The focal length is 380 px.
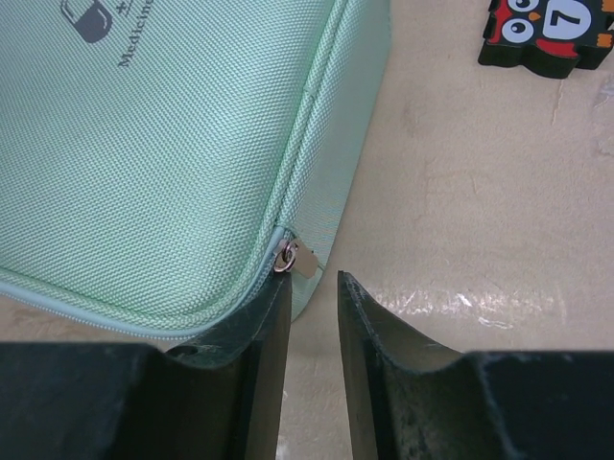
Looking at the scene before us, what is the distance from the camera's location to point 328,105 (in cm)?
15.0

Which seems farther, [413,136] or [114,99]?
[413,136]

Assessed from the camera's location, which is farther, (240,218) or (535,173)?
(535,173)

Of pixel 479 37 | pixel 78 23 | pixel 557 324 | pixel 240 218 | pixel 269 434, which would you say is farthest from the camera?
pixel 479 37

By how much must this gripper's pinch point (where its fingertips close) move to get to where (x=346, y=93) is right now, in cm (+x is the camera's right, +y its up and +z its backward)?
(1.6, 8.1, -1.6)

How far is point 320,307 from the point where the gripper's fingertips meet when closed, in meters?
0.073

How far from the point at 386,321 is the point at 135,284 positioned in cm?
9.0

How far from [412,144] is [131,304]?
18.2 cm

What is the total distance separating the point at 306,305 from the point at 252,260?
93 mm

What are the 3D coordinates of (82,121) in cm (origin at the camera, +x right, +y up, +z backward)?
(-9.4, 4.7, -15.1)

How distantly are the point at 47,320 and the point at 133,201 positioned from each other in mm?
166

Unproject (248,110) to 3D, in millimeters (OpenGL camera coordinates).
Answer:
(-25, 47, -141)

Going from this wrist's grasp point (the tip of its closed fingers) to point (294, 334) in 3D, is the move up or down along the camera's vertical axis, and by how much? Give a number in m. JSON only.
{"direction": "down", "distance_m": 0.039}

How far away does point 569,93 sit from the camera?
22.8cm

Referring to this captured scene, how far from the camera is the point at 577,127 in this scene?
222 mm

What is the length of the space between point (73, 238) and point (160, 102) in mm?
61

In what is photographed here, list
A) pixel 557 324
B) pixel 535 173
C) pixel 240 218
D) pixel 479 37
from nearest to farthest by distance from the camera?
pixel 240 218, pixel 557 324, pixel 535 173, pixel 479 37

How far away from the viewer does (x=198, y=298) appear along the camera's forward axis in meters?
0.129

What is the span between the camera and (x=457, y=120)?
0.773 ft

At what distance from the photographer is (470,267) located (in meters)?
0.211

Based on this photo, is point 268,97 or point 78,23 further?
point 78,23

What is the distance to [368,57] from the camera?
0.612 feet

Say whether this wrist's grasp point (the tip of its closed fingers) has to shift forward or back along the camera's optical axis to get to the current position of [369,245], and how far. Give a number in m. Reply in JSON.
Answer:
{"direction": "forward", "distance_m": 0.074}

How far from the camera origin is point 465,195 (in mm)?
222

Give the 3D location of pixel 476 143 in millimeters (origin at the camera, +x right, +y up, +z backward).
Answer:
(99, 57, -230)

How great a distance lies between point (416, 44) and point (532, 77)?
7.7cm

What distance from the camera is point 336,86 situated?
0.153 m
